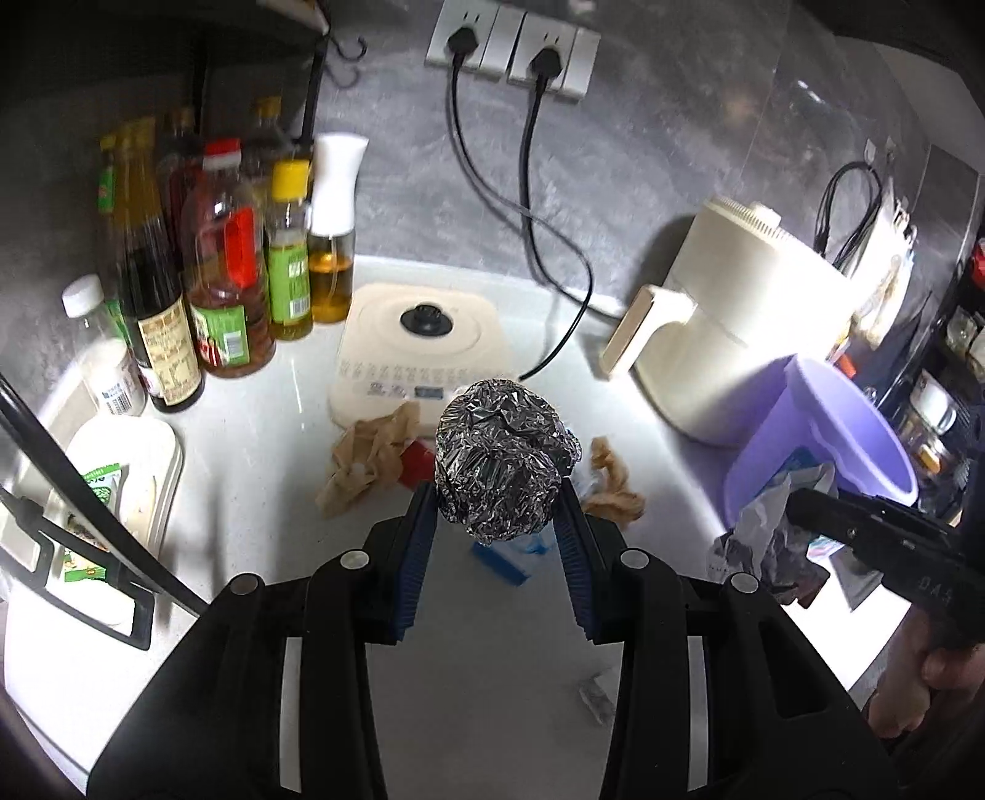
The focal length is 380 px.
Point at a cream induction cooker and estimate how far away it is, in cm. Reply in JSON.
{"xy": [412, 343], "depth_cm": 36.4}
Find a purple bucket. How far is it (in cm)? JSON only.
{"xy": [801, 423], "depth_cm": 23.1}
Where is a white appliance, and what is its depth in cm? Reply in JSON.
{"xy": [747, 295], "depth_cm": 29.5}
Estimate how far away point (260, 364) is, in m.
0.322
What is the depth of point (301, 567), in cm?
20.7
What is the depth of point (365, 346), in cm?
34.4
